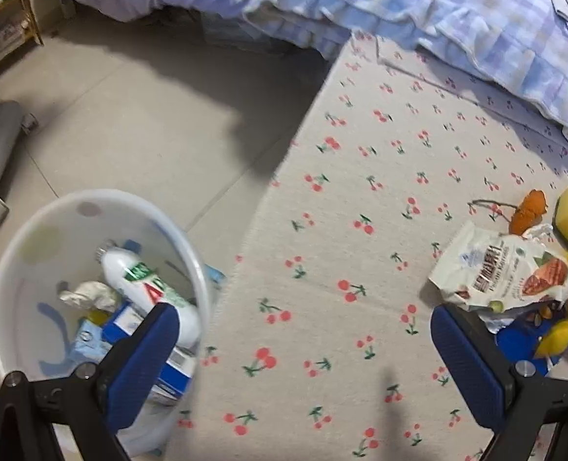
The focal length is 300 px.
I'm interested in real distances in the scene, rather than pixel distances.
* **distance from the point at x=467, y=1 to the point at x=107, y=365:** 0.415 m
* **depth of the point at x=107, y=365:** 0.068 m
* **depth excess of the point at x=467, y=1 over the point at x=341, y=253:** 0.035 m
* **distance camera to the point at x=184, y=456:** 0.120 m
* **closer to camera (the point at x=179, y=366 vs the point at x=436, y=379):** The point at x=436, y=379
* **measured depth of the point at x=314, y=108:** 0.234 m
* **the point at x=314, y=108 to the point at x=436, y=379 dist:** 0.221 m
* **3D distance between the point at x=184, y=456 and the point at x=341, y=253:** 0.152 m
